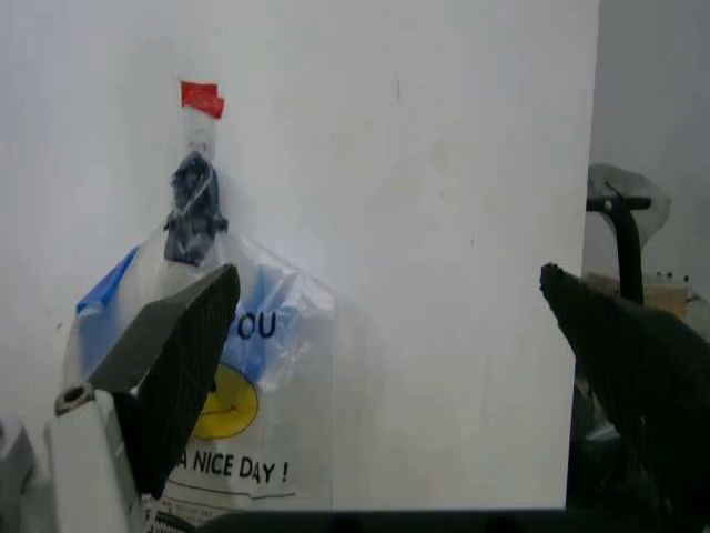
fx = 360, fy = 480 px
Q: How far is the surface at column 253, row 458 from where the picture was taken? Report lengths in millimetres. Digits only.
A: 464
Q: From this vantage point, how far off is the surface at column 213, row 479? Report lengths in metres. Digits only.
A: 0.472
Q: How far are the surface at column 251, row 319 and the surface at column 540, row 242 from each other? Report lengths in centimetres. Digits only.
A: 38.3
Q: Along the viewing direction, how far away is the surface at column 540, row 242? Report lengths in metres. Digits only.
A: 0.469
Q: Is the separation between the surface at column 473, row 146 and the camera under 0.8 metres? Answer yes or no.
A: Yes.
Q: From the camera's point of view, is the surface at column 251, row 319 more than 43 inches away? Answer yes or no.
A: No.
